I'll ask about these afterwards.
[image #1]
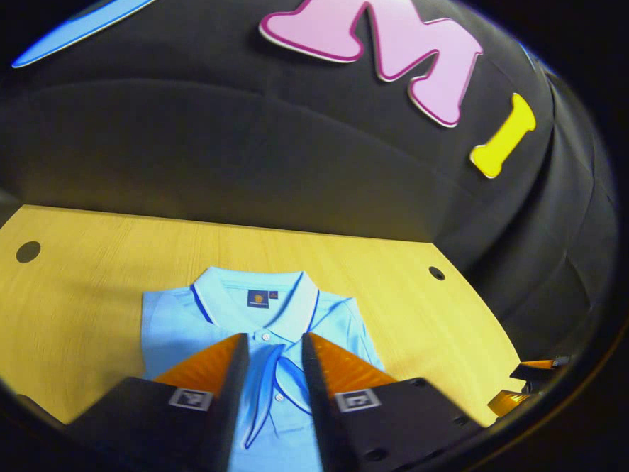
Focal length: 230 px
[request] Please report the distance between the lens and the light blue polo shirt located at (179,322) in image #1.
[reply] The estimated depth of the light blue polo shirt located at (179,322) in image #1 from the camera is 19.5 cm.
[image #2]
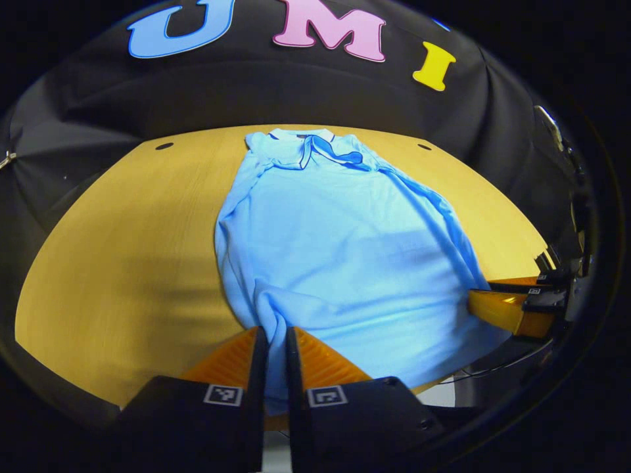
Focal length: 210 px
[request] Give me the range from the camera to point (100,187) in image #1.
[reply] Point (100,187) in image #1 sits 20.5 cm from the camera.
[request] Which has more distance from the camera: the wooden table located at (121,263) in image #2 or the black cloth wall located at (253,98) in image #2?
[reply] Of the black cloth wall located at (253,98) in image #2 and the wooden table located at (121,263) in image #2, the one farther from the camera is the black cloth wall.
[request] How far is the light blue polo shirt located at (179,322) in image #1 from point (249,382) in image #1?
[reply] The distance of the light blue polo shirt located at (179,322) in image #1 from point (249,382) in image #1 is about 10.3 cm.
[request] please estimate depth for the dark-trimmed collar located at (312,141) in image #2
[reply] Measured from the camera, the dark-trimmed collar located at (312,141) in image #2 is 40.1 cm away.
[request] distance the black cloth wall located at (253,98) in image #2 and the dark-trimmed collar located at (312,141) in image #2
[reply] The real-world distance between the black cloth wall located at (253,98) in image #2 and the dark-trimmed collar located at (312,141) in image #2 is approximately 28.3 cm.
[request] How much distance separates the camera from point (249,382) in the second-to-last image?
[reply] The estimated depth of point (249,382) in the second-to-last image from the camera is 16.9 cm.
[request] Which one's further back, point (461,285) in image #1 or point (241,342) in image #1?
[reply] Comparing how far point (461,285) in image #1 and point (241,342) in image #1 are from the camera, the farther is point (461,285) in image #1.
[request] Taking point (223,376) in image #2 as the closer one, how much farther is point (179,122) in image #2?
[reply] The camera's distance to point (179,122) in image #2 is greater than its distance to point (223,376) in image #2 by 38.5 cm.
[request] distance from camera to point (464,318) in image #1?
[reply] The depth of point (464,318) in image #1 is 36.9 cm.
